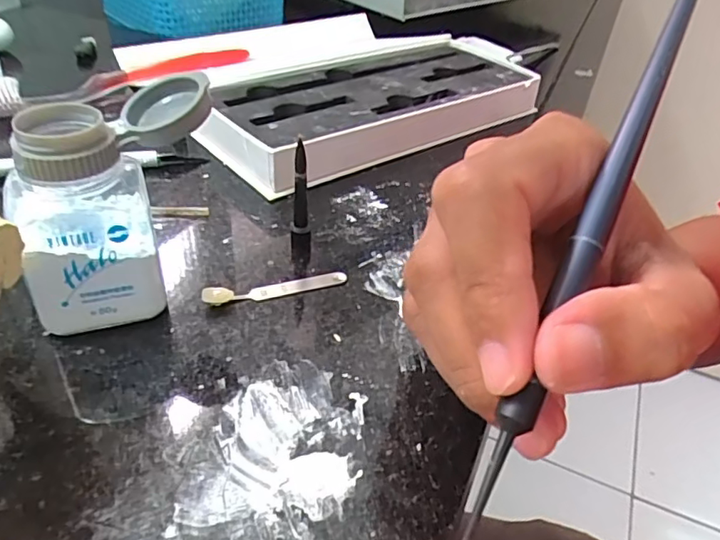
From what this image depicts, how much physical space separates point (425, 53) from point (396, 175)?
0.461 ft

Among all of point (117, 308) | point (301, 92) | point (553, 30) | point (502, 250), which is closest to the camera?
point (502, 250)

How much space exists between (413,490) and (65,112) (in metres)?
0.16

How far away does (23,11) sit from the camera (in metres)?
0.47

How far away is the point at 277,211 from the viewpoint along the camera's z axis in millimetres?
263

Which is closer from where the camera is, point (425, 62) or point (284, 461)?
point (284, 461)

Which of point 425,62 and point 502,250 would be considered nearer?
point 502,250

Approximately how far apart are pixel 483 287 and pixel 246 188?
0.18 meters

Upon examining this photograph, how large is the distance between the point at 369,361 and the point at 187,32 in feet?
1.30

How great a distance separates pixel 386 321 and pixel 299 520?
8.2cm

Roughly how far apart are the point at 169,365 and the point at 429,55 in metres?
0.30

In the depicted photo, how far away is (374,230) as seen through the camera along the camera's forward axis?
10.12 inches

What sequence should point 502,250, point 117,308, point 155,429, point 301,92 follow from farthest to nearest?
1. point 301,92
2. point 117,308
3. point 155,429
4. point 502,250

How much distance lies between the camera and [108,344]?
19.2cm

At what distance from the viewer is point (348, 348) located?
0.20 m

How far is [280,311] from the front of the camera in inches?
8.30

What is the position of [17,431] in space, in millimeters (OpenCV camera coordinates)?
(-100, 47, 163)

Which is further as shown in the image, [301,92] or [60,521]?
[301,92]

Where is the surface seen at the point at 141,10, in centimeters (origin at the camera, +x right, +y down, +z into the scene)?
(-18.1, -21.5, 46.5)

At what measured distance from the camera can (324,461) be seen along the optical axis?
6.42 inches

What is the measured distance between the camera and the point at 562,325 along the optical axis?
0.12m

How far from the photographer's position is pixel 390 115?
0.30 metres

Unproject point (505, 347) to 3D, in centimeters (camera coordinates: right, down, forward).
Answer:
(3.0, 1.6, 11.8)
